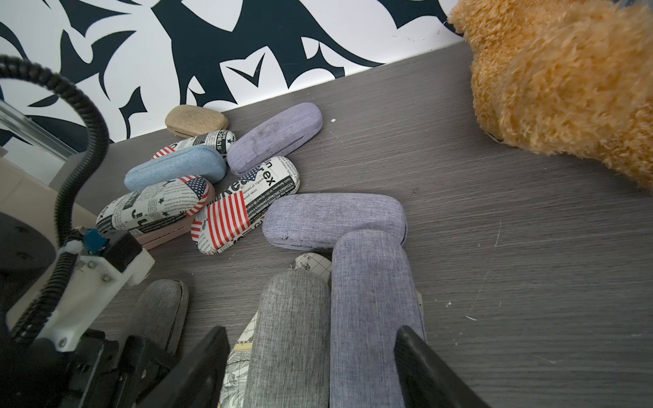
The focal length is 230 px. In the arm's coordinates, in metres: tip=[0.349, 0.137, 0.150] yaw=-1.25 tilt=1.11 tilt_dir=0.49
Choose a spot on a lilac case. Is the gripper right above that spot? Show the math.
Lilac case: pixel (371, 318)
Where the gripper would land: (348, 351)
Offset right in the picture ≈ 0.016 m
Offset up in the picture ≈ 0.017 m
Picture right, in the arm's axes = (cos(yaw), sin(yaw)) = (cos(-1.25), sin(-1.25)) = (0.315, -0.949)
Picture up, in the arm's axes = (-sin(yaw), cos(yaw)) = (0.949, 0.315)
Move = offset right × picture right + offset up × picture up = 0.016 × (0.315, -0.949) + 0.017 × (0.949, 0.315) = (0.021, -0.010) m
Goal = tip + move = (0.349, 0.137) + (0.021, -0.010) = (0.370, 0.127) m
Distance to move = √(0.021² + (-0.010)²) = 0.023 m
Lined up (within 0.02 m)? 0.023 ≥ 0.02, so no
